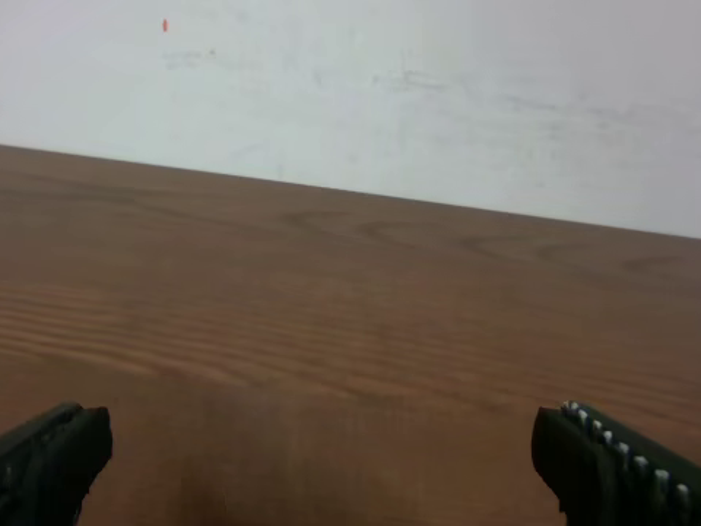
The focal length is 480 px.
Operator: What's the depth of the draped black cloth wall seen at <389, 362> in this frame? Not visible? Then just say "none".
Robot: none
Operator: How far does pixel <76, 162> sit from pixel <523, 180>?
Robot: 55.9 cm
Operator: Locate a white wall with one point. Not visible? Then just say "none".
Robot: <440, 88>
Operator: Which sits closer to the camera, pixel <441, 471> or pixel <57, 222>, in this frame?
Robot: pixel <441, 471>
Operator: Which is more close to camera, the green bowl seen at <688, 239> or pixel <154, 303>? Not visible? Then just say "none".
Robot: none
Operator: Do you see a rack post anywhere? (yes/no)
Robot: no
